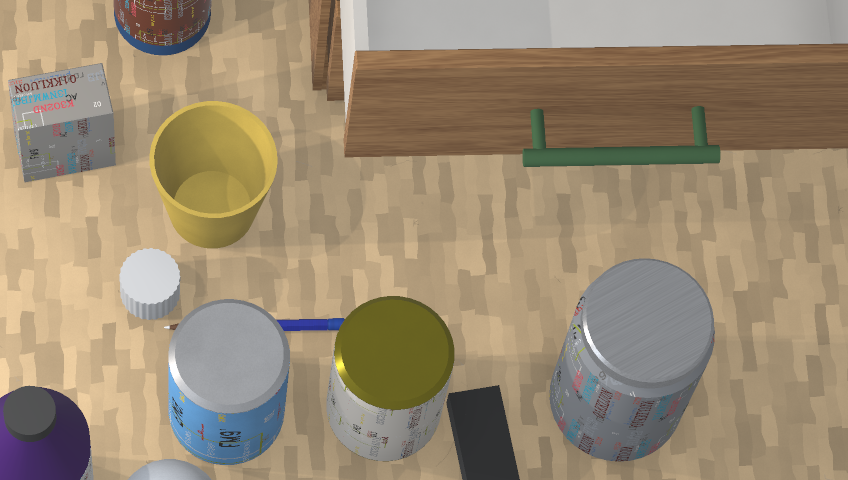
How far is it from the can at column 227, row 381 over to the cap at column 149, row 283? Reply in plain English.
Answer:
A string stretched from the can at column 227, row 381 to the cap at column 149, row 283 would measure 0.4 feet.
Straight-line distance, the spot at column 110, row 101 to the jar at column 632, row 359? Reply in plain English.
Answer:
Taking depth into account, the spot at column 110, row 101 and the jar at column 632, row 359 are 1.2 feet apart.
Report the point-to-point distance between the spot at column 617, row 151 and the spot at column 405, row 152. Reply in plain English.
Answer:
As the crow flies, the spot at column 617, row 151 to the spot at column 405, row 152 is 0.5 feet.
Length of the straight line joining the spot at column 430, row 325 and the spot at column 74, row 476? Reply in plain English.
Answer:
In the real scene, the spot at column 430, row 325 and the spot at column 74, row 476 are separated by 0.8 feet, point to point.
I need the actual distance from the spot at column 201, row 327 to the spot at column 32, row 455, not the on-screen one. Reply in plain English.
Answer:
A straight line from the spot at column 201, row 327 to the spot at column 32, row 455 would be 0.5 feet long.
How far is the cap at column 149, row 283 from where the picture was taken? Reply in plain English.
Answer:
The cap at column 149, row 283 appears at a camera distance of 6.3 feet.
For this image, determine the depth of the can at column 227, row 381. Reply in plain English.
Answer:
The z-distance from the camera to the can at column 227, row 381 is 5.9 feet.
